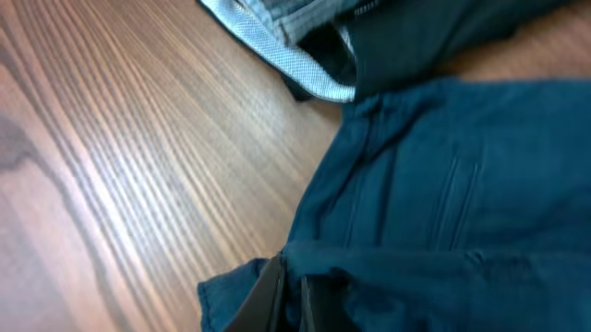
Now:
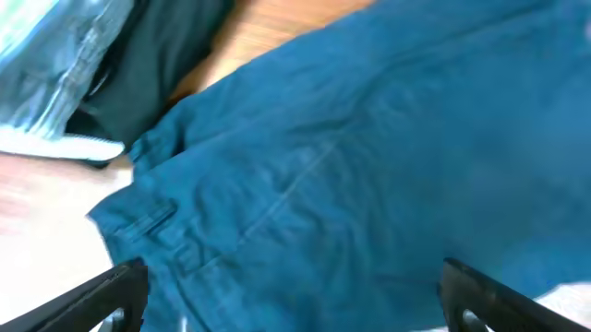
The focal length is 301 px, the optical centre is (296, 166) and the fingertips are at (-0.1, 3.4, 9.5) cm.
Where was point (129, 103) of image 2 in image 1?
[392, 50]
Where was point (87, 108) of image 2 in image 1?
[342, 28]
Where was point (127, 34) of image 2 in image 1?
out of view
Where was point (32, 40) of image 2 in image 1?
out of view
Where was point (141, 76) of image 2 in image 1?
[425, 25]
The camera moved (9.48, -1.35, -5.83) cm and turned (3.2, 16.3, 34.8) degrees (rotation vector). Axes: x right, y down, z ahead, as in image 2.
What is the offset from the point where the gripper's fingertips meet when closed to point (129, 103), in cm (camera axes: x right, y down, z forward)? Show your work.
Match in image 1: (392, 50)
Lens distortion: small
Corrected for the turn = (392, 50) rotated by (-3.2, -16.3, -34.8) degrees = (233, 62)
Disparity in x = 233 - 129 = 104 px
Pixels from centre = 233 - 296 = -63 px
Depth = (focal length * move right - pixels from centre * move ahead) / disparity = (301 * 9.48 - (-63) * (-5.83)) / 104 = (2853.48 - 367.29) / 104 = 2486.19 / 104 = 23.9 cm
Right of the camera: about -13.5 cm
Down from the camera: about -5.1 cm
Offset = (right, down, depth) - fingertips = (-13.5, -5.1, 23.9) - (-0.1, 3.4, 9.5) = (-13.4, -8.5, 14.4) cm
Between the fingers? no
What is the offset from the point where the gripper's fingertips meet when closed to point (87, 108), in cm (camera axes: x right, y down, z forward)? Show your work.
Match in image 1: (342, 28)
Lens distortion: small
Corrected for the turn = (342, 28) rotated by (-3.2, -16.3, -34.8) degrees = (178, 67)
Disparity in x = 178 - 87 = 91 px
Pixels from centre = 178 - 296 = -118 px
Depth = (focal length * move right - pixels from centre * move ahead) / disparity = (301 * 9.48 - (-118) * (-5.83)) / 91 = (2853.48 - 687.94) / 91 = 2165.54 / 91 = 23.8 cm
Right of the camera: about -16.8 cm
Down from the camera: about -4.7 cm
Offset = (right, down, depth) - fingertips = (-16.8, -4.7, 23.8) - (-0.1, 3.4, 9.5) = (-16.7, -8.1, 14.3) cm
Between the fingers? no
